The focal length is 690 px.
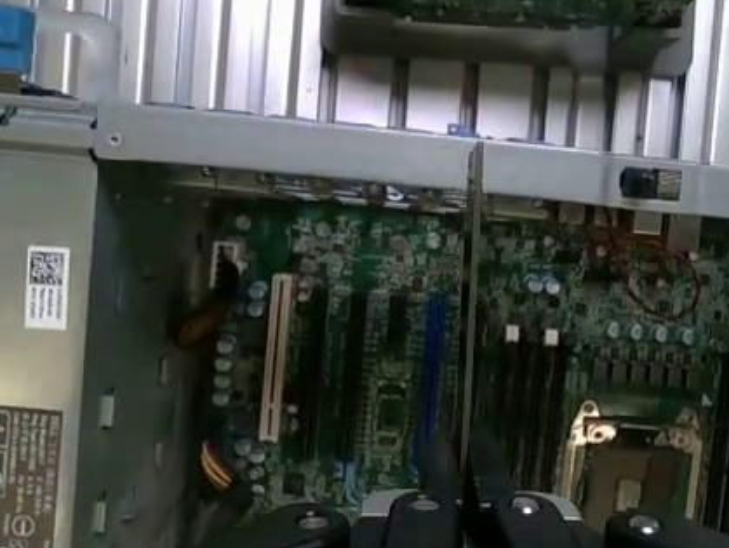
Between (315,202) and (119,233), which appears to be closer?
(119,233)

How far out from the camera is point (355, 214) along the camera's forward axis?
1.191ft

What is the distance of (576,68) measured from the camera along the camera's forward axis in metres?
0.377

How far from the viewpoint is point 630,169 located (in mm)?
212

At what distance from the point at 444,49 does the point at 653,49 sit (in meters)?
0.112

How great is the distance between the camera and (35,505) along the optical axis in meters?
0.223

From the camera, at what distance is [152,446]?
30.6 centimetres

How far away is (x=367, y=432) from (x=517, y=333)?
0.096m

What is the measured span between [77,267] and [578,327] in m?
0.254

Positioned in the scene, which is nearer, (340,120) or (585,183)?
(585,183)

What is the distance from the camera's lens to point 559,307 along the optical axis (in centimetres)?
36.4

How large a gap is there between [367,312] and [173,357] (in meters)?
0.101

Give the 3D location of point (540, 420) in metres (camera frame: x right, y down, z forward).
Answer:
(0.095, 0.079, 0.367)

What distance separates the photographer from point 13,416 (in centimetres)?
22.0

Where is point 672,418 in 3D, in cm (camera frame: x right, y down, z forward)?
(16.9, 7.9, 36.8)

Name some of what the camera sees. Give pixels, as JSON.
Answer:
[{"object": "ram", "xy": [470, 336]}]

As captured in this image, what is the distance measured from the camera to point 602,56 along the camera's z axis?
373 mm

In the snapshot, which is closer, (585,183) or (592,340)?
(585,183)
